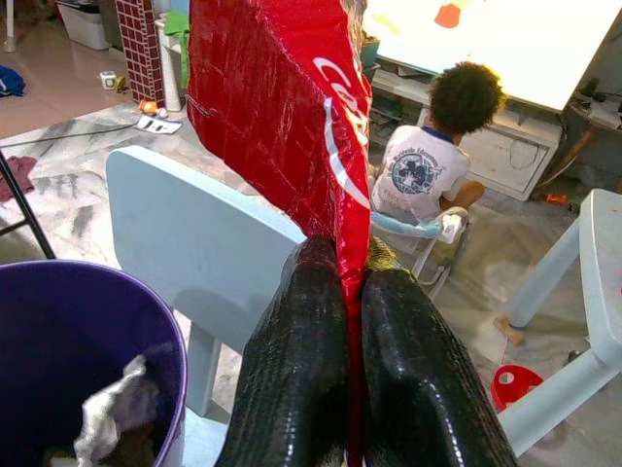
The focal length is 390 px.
Input: Is the point at (543, 365) or the point at (77, 184) the nearer one?
a) the point at (543, 365)
b) the point at (77, 184)
Output: a
Input: Quick one: depth of the point at (316, 215)?
a) 7 cm
b) 12 cm
Output: b
Input: The point at (247, 58) and the point at (591, 432): distance?
a) 116 cm
b) 205 cm
c) 66 cm
Output: a
Input: Which is farther from the spot the photo was taken from, the point at (591, 432) or the point at (155, 311)?
a) the point at (591, 432)
b) the point at (155, 311)
Output: a
Input: Give me the depth of the point at (247, 58).
a) 12 cm
b) 21 cm
Output: a
Input: At what distance from the camera does the point at (56, 195) appear?
a) 591 cm
b) 281 cm
c) 134 cm
Output: c
